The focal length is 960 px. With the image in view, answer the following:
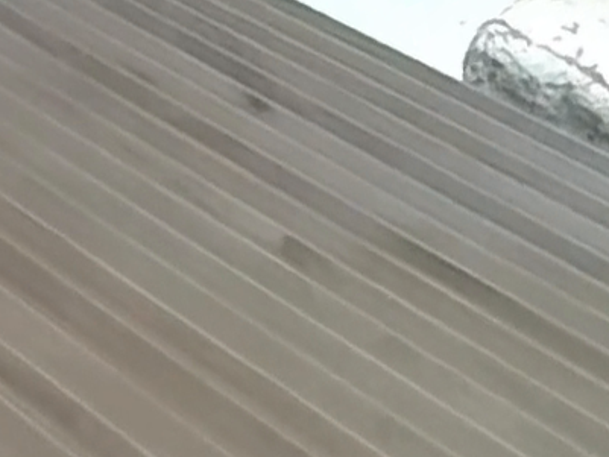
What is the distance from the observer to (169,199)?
0.54 metres

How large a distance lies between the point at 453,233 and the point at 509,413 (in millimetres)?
116

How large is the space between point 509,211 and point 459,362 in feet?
0.36

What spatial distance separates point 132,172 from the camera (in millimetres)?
551

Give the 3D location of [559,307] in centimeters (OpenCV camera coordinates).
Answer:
(13.4, 4.1, 49.8)

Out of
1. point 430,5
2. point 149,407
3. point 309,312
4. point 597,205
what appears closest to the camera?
point 149,407

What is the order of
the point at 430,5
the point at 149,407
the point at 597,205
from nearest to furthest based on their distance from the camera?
1. the point at 149,407
2. the point at 597,205
3. the point at 430,5

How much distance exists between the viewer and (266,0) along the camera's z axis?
69.3cm

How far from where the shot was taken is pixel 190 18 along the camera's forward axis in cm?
65.7

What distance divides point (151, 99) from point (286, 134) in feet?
0.29

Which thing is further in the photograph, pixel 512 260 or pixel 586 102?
pixel 586 102

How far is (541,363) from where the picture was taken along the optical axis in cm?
47.4

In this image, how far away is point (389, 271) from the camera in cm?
50.9

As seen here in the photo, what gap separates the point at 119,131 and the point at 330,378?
0.702 feet

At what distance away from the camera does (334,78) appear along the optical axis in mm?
622

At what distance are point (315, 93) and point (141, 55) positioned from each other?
0.12 meters

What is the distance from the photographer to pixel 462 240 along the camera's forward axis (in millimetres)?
525

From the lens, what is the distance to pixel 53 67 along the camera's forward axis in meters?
0.62

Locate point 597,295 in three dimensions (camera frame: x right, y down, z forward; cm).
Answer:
(15.5, 3.5, 50.2)

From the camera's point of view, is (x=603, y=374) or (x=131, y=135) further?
(x=131, y=135)

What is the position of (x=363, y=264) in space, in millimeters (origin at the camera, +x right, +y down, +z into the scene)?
(32, 19, 512)

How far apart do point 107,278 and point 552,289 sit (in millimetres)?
231

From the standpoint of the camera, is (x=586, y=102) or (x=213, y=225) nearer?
(x=213, y=225)
